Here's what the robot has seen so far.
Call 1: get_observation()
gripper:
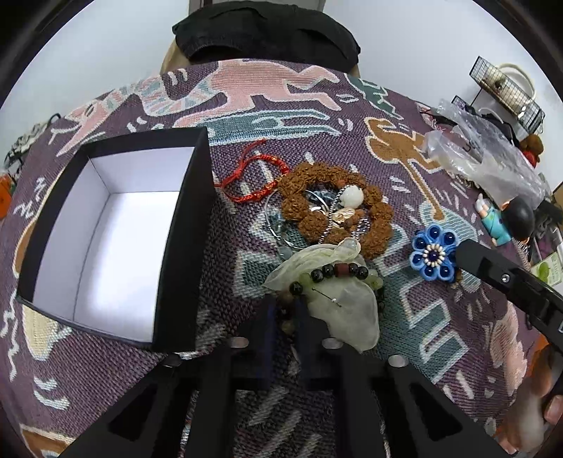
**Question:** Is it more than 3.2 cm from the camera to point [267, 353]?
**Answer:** Yes

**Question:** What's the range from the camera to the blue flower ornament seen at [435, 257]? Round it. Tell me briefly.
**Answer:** Approximately 12 cm.

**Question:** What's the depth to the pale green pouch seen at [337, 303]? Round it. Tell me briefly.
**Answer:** Approximately 12 cm.

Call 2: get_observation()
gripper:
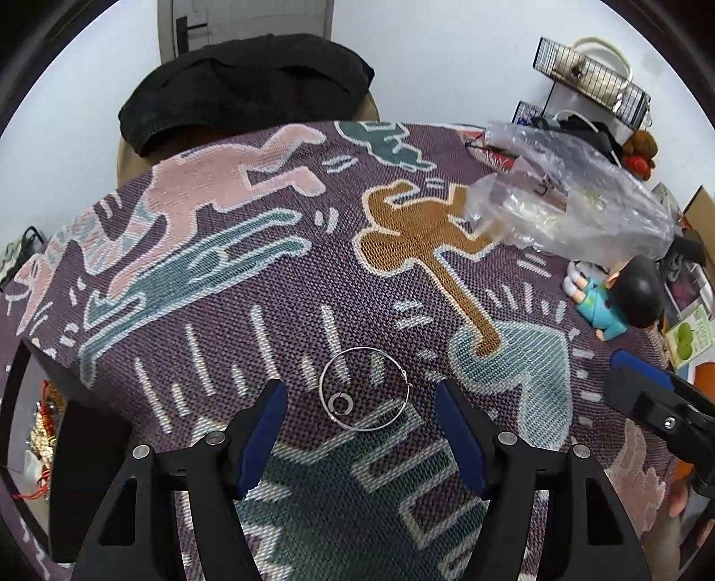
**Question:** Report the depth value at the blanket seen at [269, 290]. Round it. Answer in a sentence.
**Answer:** That's 18 cm.

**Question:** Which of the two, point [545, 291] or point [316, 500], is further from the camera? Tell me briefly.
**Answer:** Farther: point [545, 291]

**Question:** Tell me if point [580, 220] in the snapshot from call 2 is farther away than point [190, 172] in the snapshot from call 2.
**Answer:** No

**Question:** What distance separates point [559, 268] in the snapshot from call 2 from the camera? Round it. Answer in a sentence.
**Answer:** It's 23 cm away.

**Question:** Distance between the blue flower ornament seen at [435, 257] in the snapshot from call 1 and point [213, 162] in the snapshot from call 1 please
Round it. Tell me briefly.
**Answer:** 19 cm or so.

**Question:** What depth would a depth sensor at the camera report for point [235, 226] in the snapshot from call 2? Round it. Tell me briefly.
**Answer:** 21 cm from the camera.

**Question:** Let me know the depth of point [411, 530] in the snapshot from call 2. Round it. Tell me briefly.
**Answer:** Estimated at 11 cm.

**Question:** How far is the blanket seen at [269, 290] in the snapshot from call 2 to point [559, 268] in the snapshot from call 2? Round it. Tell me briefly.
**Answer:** Best guess: 27 cm.

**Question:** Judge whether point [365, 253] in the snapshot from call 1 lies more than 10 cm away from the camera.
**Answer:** Yes

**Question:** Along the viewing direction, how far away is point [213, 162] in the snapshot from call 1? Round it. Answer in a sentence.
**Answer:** Point [213, 162] in the snapshot from call 1 sits about 17 cm away.

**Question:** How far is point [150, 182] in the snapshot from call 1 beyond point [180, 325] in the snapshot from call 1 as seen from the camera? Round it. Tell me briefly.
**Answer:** Roughly 5 cm.

